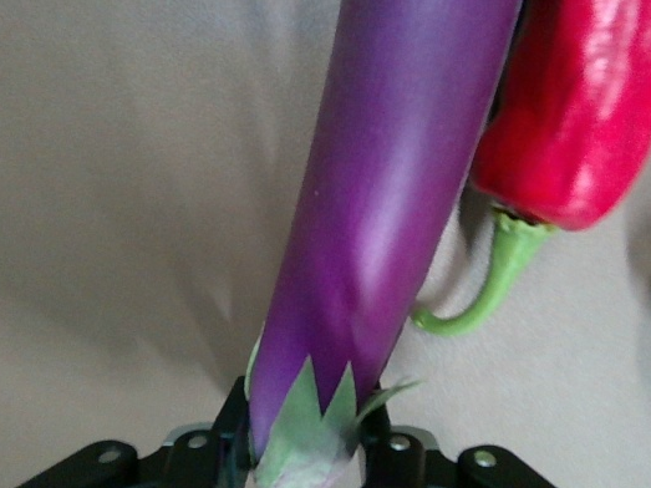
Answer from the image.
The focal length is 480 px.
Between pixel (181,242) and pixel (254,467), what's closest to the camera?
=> Pixel (254,467) is the nearer one.
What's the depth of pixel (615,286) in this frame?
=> About 15.7 centimeters.
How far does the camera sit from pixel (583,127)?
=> It's roughly 10.7 centimeters from the lens.
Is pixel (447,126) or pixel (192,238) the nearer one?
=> Pixel (447,126) sits closer.
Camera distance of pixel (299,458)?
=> Approximately 12.2 centimeters.
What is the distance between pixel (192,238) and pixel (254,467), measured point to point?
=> ~6.9 centimeters
